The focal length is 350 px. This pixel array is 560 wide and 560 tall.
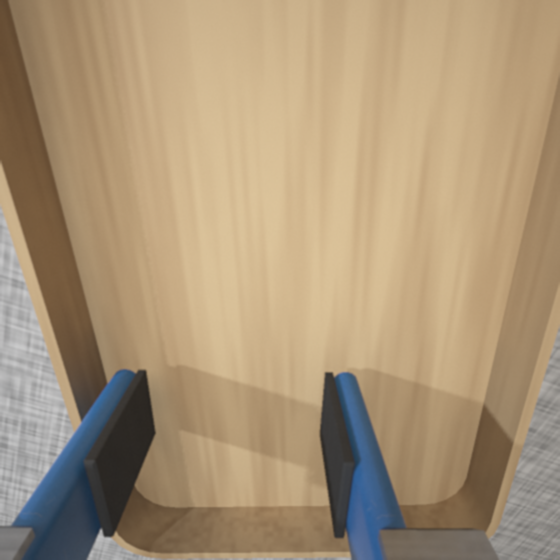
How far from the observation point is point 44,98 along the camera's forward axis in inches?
2.98

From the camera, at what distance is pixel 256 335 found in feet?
0.32

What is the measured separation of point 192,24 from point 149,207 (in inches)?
1.56

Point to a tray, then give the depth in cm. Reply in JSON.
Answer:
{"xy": [291, 244], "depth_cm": 8.7}

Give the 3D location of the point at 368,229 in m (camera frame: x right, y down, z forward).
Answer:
(0.022, -0.012, 0.086)

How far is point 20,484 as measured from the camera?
0.407 ft

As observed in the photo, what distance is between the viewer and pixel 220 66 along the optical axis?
73 mm

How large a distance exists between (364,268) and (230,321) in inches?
1.53

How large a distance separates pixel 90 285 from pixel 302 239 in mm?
57

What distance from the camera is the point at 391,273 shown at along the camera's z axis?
3.54 inches

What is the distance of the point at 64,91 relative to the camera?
0.247 ft

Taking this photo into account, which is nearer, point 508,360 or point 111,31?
point 111,31

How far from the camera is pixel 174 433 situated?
0.11 metres

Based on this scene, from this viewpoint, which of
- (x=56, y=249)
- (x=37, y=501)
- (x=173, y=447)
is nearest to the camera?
(x=37, y=501)

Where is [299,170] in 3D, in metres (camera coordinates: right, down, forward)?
(0.005, -0.026, 0.081)

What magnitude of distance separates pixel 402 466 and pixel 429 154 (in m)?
0.10

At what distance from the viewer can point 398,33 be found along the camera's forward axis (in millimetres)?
71

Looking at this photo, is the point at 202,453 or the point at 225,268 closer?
the point at 225,268
